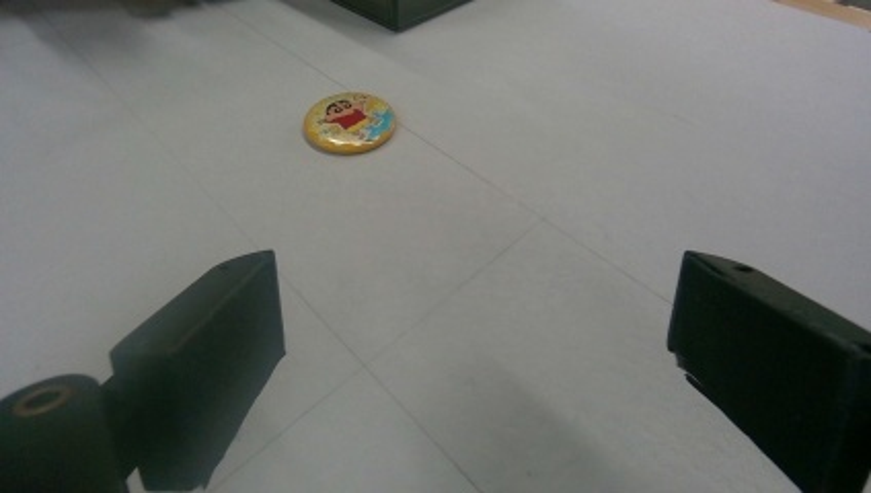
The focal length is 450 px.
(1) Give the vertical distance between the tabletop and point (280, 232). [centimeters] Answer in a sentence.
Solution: It's 0.0cm up.
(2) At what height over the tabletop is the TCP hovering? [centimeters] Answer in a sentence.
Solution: I'd estimate 4.4cm.
